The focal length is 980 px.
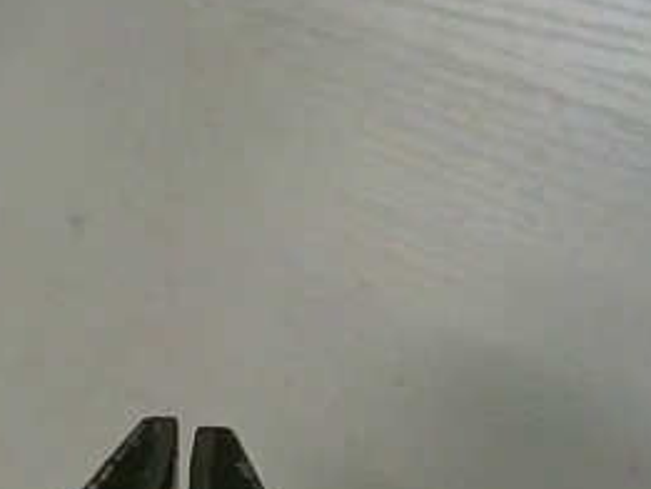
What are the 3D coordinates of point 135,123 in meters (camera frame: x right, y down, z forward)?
(-0.060, -0.038, 0.309)

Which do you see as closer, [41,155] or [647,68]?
[647,68]

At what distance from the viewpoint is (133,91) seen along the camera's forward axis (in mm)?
310

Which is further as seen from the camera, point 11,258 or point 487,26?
point 11,258

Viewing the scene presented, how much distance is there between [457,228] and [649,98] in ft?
0.19

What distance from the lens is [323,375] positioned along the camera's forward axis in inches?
11.41

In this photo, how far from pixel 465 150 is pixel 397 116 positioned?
2.2cm

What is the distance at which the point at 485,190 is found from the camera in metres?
0.28

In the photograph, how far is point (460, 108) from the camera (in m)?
0.28

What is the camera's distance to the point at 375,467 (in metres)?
0.28

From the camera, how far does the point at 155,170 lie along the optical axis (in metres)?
0.31

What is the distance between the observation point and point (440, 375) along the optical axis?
0.917ft

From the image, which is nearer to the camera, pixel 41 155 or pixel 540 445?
pixel 540 445

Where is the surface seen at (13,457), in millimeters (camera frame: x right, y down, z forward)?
(-107, 73, 322)

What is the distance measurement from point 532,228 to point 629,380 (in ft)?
0.16

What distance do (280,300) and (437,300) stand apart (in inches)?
1.85

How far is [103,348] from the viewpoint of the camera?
0.31 meters

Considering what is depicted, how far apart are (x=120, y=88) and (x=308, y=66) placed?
6.2cm

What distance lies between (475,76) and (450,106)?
0.40 inches

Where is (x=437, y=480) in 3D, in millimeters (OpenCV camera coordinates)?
(32, 68, 279)

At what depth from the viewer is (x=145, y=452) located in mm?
127
